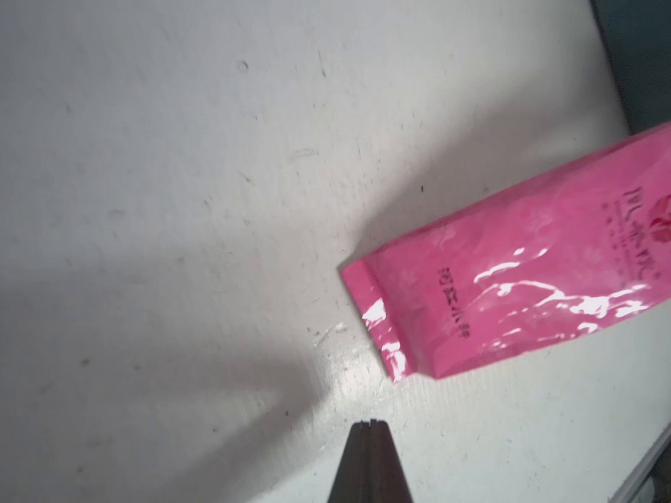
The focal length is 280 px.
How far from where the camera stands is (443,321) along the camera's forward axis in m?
0.107

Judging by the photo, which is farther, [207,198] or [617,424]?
[617,424]

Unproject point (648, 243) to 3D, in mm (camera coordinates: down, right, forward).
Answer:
(-3, 117, 101)

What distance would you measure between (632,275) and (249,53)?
0.160m

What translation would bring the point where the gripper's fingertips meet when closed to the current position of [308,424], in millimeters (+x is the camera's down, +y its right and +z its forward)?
(10, -14, 15)

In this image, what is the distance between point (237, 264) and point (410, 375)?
0.277 feet

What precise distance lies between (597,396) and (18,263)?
12.76 inches

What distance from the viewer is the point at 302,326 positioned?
0.108 m

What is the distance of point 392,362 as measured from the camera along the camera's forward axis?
0.118m

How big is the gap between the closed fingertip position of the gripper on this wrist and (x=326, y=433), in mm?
25

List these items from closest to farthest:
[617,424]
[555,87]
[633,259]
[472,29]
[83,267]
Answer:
[83,267], [633,259], [472,29], [555,87], [617,424]

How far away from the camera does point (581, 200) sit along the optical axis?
10.2 centimetres

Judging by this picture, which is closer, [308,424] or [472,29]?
[308,424]

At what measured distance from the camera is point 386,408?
0.407ft

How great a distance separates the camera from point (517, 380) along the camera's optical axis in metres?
0.162

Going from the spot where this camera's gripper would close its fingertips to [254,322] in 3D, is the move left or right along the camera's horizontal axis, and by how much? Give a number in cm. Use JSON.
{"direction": "left", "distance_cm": 3.2}

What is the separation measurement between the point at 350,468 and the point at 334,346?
4.8 cm

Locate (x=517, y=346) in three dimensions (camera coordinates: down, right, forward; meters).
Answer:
(0.036, 0.074, 0.110)

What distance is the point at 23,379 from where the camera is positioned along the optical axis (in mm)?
76

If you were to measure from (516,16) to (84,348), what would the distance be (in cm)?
24.1

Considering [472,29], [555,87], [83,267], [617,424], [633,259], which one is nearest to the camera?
[83,267]

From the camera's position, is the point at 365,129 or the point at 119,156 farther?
the point at 365,129

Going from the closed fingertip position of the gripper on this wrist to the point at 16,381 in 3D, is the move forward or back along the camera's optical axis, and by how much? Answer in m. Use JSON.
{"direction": "back", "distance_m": 0.018}

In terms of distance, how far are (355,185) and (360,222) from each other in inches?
0.57

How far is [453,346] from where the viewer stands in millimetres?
108

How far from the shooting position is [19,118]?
76mm

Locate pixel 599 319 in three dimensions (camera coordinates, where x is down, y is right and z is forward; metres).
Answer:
(0.025, 0.105, 0.108)
